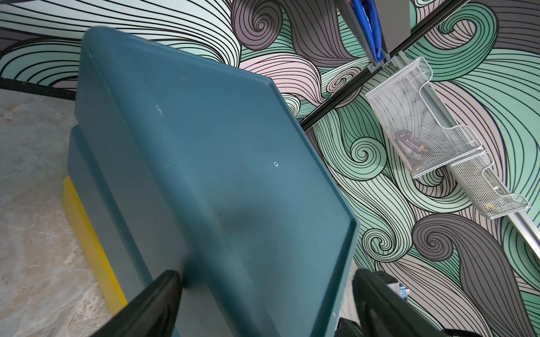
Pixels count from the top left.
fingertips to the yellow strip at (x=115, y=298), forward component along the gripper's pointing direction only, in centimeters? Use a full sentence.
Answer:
Only counting the approach direction, the yellow strip at (x=115, y=298) is forward of the fingertip plane by 5.5 cm.
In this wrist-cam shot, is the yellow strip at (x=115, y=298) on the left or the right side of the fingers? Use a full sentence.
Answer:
The side of the gripper that the yellow strip at (x=115, y=298) is on is the left.
